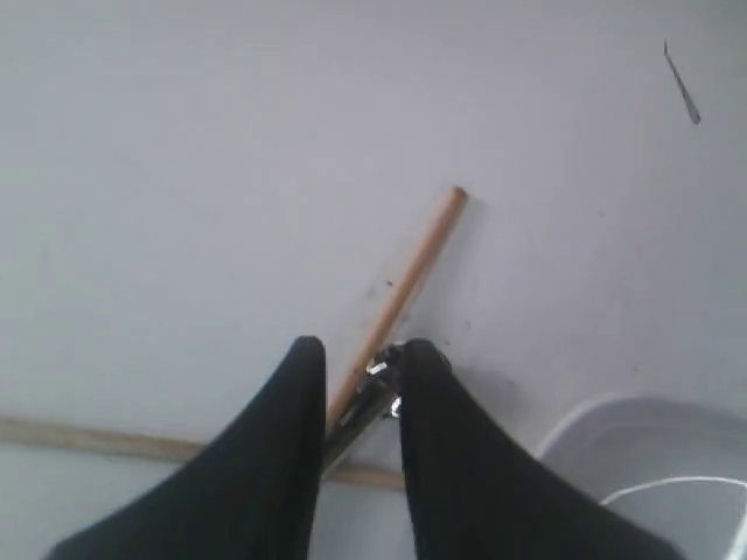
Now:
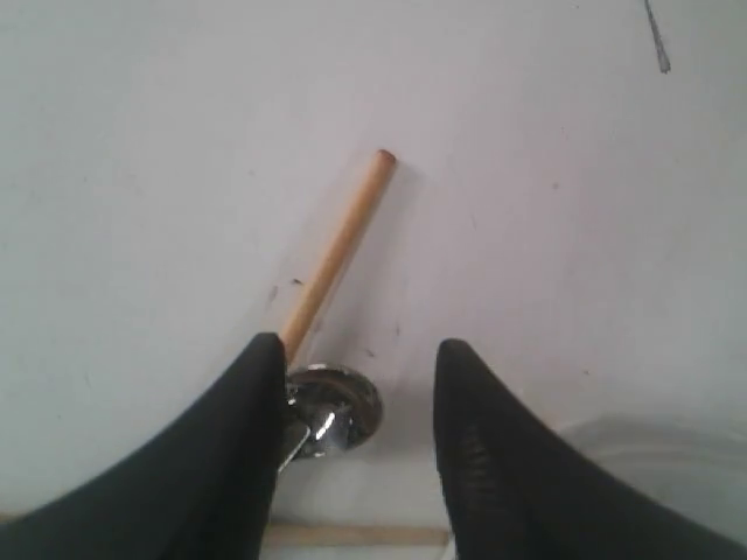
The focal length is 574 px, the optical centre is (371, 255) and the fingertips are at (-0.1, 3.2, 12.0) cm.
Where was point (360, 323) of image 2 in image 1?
[438, 318]
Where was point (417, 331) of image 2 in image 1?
[485, 326]
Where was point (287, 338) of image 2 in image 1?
[380, 324]
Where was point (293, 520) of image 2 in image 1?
[382, 467]
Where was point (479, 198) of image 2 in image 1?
[536, 223]
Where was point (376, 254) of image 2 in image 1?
[451, 266]
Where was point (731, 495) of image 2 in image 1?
out of view
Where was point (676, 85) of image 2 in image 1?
[705, 136]
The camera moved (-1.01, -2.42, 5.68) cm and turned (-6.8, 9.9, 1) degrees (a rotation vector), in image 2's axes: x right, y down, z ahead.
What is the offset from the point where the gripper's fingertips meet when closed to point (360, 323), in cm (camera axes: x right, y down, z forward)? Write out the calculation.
In image 1: (438, 318)
Lens distortion: small
Corrected for the turn = (438, 318) rotated by (6.8, -9.9, -1) degrees = (339, 249)
Disparity in y = 249 - 323 = -74 px
Pixels from centre = 249 - 255 = -6 px
Depth = (focal length × move down - pixels from centre × move ahead) / disparity = (574 × (-2.42) - (-6) × 5.68) / (-74) = (-1389.08 - (-34.08)) / (-74) = -1355 / (-74) = 18.3 cm
Right of the camera = (x - centre x) × depth / focal length = (360 - 371) × 18.3 / 574 = -0.4 cm
Down from the camera = (y - centre y) × depth / focal length = (323 - 255) × 18.3 / 574 = 2.2 cm
From the fingertips = (right, down, depth) - fingertips = (-0.4, 2.2, 18.3) - (-0.1, 3.2, 12.0) = (-0.3, -1.0, 6.3) cm
Between the fingers? no
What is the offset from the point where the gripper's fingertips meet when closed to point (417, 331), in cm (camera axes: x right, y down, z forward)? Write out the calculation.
In image 1: (485, 326)
Lens distortion: small
Corrected for the turn = (485, 326) rotated by (6.8, -9.9, -1) degrees = (384, 256)
Disparity in y = 256 - 331 = -75 px
Pixels from centre = 256 - 255 = 1 px
Depth = (focal length × move down - pixels from centre × move ahead) / disparity = (574 × (-2.42) - 1 × 5.68) / (-75) = (-1389.08 - 5.68) / (-75) = -1394.76 / (-75) = 18.6 cm
Right of the camera = (x - centre x) × depth / focal length = (417 - 371) × 18.6 / 574 = 1.5 cm
Down from the camera = (y - centre y) × depth / focal length = (331 - 255) × 18.6 / 574 = 2.5 cm
From the fingertips = (right, down, depth) - fingertips = (1.5, 2.5, 18.6) - (-0.1, 3.2, 12.0) = (1.6, -0.7, 6.6) cm
Between the fingers? no
